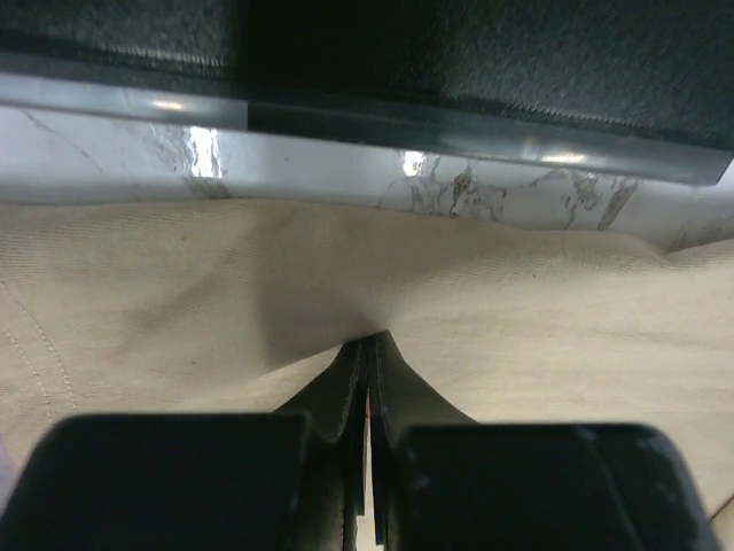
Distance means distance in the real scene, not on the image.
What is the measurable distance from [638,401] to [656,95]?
0.154 meters

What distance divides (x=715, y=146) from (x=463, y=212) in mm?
58

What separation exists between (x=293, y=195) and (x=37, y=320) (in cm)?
7.5

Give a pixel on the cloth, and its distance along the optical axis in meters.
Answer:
(344, 287), 0.124 meters

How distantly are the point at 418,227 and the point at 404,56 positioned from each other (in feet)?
0.208

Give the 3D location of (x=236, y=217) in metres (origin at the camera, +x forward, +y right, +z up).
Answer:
(0.112, -0.034, 0.015)

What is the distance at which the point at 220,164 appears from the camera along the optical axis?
106mm

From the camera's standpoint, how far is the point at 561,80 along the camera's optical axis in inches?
2.64

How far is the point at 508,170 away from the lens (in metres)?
0.117

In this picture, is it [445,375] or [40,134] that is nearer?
[40,134]

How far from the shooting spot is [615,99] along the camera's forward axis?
0.230 feet

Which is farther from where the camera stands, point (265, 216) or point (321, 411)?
point (265, 216)

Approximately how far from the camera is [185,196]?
110 millimetres

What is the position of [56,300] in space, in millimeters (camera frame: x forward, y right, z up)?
(114, -81, -6)

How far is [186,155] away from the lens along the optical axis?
0.103m

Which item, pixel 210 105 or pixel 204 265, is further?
pixel 204 265

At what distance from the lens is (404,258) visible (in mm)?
124

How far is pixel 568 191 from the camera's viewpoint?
0.123m
